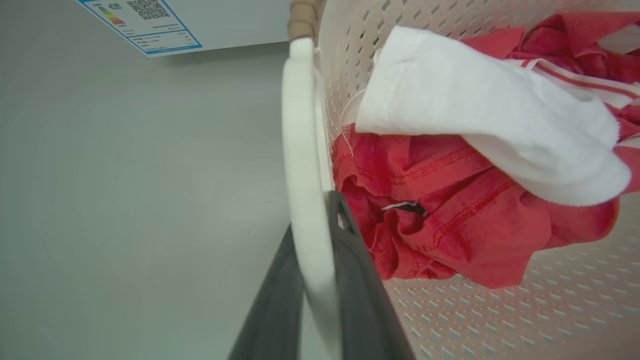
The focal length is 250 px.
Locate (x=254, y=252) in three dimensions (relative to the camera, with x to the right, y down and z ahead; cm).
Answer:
(-7.7, 6.9, 27.9)

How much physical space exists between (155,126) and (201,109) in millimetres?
60

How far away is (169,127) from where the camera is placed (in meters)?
0.301

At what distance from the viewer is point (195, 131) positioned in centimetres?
30.7

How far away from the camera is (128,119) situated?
11.33 inches

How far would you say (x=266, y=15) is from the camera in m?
0.242

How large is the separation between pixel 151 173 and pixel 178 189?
0.116 ft

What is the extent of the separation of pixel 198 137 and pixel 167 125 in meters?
0.041

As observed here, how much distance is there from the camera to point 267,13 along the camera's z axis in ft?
0.793

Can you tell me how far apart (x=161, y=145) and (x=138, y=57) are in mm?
116

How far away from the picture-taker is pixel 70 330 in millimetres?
245

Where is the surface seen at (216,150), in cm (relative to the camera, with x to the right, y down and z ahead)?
(-13.0, -5.1, 30.1)

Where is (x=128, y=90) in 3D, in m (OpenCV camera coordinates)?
(-0.237, -0.124, 0.288)

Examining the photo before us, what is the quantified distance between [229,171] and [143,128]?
0.395 feet

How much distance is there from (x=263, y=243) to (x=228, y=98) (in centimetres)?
18.7

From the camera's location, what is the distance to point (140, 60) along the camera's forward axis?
0.968 ft

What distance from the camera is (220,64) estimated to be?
314 millimetres

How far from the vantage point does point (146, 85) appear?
29.7 cm
